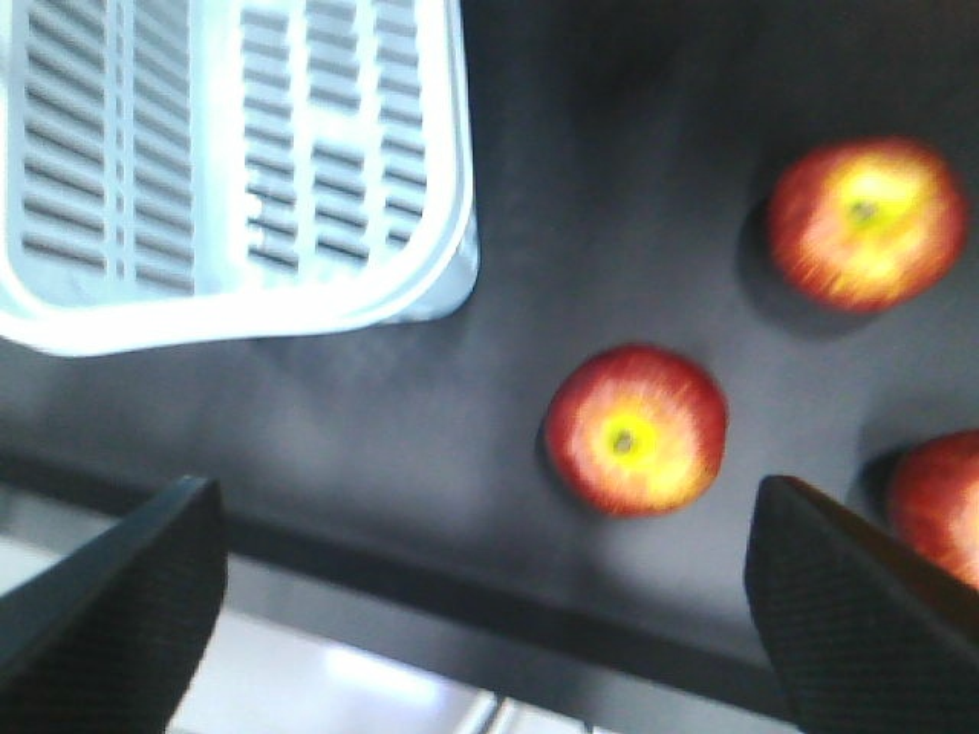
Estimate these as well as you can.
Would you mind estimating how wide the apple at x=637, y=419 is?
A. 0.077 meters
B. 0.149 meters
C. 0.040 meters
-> A. 0.077 meters
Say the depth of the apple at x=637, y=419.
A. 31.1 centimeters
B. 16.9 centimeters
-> A. 31.1 centimeters
